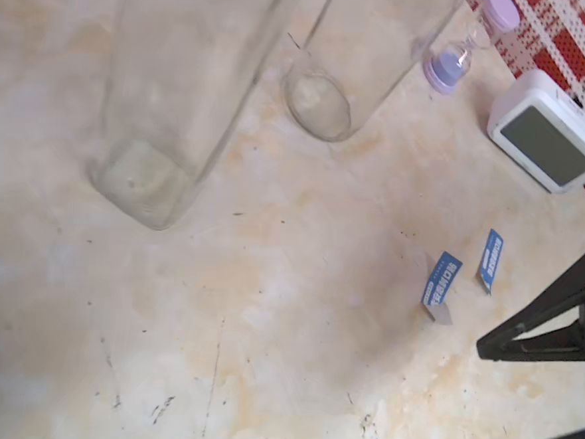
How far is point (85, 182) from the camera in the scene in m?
0.291

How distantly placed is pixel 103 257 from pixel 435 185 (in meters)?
0.306

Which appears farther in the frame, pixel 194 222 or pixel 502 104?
pixel 502 104

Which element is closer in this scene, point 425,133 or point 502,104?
point 425,133

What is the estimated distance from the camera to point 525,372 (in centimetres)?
38.3

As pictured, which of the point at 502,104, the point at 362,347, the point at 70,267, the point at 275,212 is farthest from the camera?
the point at 502,104

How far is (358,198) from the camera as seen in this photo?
1.265ft

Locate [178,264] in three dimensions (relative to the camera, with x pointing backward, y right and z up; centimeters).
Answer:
(-29.1, -6.9, -2.8)

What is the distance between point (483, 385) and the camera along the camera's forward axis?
1.163ft

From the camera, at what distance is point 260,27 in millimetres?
186

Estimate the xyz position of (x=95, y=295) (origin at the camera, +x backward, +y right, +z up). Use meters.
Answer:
(-0.263, -0.107, -0.041)

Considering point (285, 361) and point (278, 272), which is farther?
point (278, 272)

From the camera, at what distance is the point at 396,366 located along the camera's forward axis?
0.326 m

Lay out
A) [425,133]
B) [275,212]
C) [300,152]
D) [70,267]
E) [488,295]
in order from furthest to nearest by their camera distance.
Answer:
[425,133] > [488,295] > [300,152] > [275,212] > [70,267]

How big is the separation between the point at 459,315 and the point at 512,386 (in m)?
0.078

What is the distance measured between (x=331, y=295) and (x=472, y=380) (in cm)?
14.5

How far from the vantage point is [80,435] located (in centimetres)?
22.9

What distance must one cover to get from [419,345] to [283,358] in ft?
0.395

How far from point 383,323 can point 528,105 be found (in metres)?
0.297

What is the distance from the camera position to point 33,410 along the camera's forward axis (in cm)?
22.7

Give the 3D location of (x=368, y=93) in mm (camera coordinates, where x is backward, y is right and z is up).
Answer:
(-353, 61, 89)

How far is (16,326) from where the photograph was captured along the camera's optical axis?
0.241 m

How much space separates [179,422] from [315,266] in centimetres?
13.8
